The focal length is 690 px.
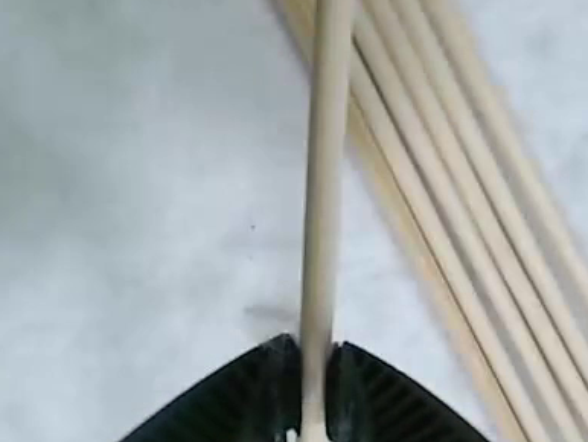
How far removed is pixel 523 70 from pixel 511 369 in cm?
9.2

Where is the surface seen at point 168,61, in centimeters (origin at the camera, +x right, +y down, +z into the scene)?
(-3.3, -4.1, 18.3)

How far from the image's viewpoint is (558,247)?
0.21m

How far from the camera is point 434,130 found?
0.20 meters

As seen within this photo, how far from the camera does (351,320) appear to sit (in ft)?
0.68

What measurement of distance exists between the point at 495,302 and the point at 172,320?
0.10 metres

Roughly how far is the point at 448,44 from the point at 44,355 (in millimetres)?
142

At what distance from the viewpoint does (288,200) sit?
0.20 meters

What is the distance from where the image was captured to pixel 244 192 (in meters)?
0.19

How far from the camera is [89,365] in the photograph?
0.642 ft

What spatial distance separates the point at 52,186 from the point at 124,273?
3.0 centimetres

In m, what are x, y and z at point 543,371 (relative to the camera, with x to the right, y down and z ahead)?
(0.080, 0.048, 0.219)

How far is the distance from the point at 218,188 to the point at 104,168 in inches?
1.20

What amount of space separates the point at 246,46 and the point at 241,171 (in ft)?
0.11

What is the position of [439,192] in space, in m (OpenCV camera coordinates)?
(0.043, -0.008, 0.204)

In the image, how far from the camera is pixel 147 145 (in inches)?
7.36

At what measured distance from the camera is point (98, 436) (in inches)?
7.90

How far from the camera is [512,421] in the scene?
0.22 meters
